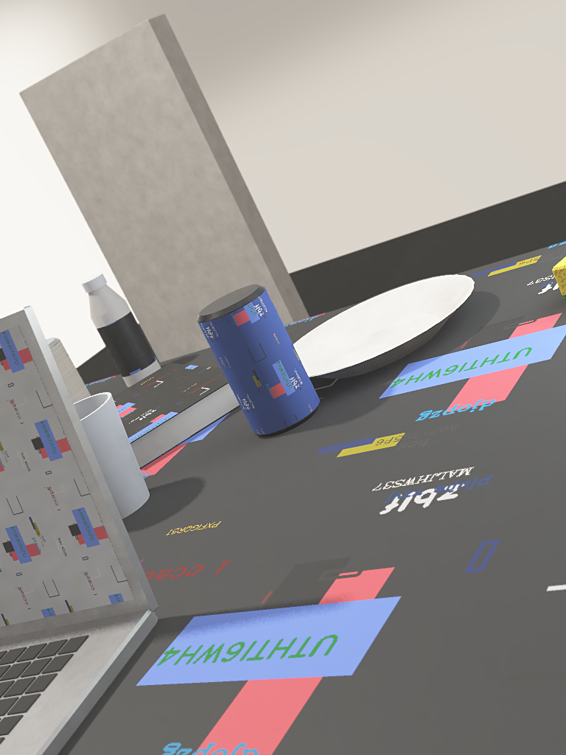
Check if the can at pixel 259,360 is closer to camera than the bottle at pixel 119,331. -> Yes.
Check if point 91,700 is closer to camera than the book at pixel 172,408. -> Yes.
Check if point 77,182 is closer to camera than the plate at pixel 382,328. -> No.
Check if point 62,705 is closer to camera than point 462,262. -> Yes.
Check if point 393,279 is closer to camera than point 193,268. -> No.
